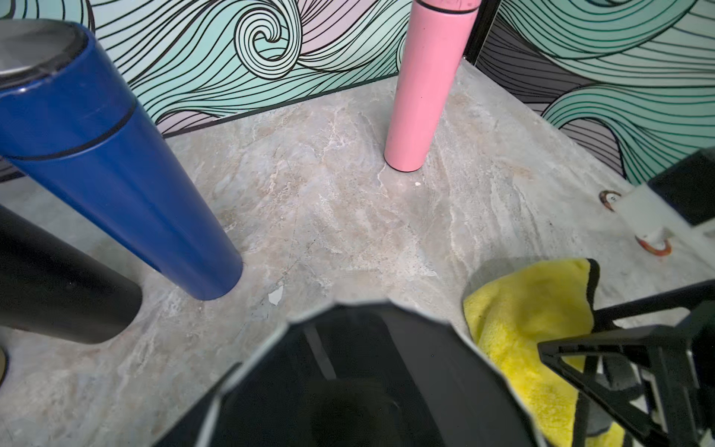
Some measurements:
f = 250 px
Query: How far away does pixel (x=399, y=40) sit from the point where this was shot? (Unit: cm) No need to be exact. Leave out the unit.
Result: 52
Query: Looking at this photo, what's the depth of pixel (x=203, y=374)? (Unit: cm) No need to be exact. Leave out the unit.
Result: 24
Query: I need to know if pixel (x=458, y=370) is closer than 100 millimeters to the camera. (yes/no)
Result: No.
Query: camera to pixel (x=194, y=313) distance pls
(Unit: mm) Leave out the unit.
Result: 270
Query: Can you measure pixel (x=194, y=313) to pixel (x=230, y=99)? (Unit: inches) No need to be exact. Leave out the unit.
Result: 14
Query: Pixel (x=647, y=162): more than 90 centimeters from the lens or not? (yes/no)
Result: No.
